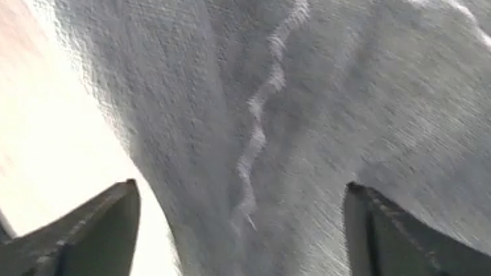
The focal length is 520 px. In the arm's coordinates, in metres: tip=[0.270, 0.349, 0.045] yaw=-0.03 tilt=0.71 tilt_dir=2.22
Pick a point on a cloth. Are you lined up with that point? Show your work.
Cloth: pixel (415, 8)
Going straight down, the gripper lands at: (282, 164)
Offset right in the picture: about 0.038 m
Offset up in the picture: about 0.053 m
Picture right, in the arm's axes = (cos(yaw), sin(yaw)) = (cos(-0.03), sin(-0.03)) = (1.000, -0.030)
Picture up, in the arm's axes = (-sin(yaw), cos(yaw)) = (0.030, 1.000)
Move = offset right * picture right + offset up * picture up = 0.038 * (1.000, -0.030) + 0.053 * (0.030, 1.000) = (0.040, 0.052) m
Target = tip + move = (0.270, 0.349) + (0.040, 0.052) = (0.310, 0.401) m
Distance to move = sqrt(0.040^2 + 0.052^2) = 0.066 m
Lined up (within 0.02 m)? 0.066 >= 0.02, so no
